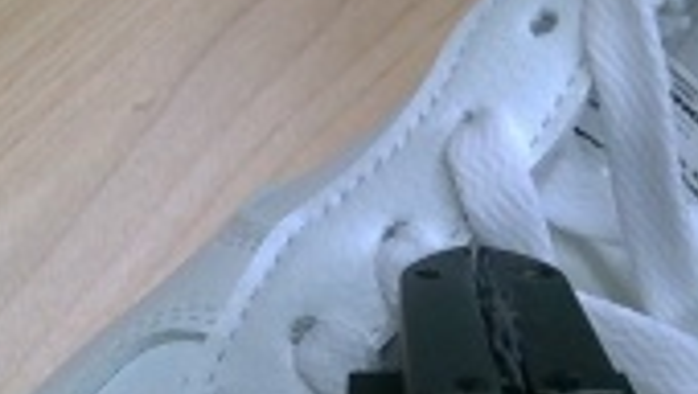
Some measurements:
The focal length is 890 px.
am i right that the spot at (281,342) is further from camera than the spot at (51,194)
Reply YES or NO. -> NO.
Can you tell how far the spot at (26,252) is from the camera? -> 16.8 cm.
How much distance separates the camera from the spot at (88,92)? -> 18.8 cm.
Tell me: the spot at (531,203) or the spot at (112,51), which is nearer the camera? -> The spot at (531,203).
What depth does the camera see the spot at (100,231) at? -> 17.4 cm.
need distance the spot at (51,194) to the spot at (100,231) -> 1.2 cm.
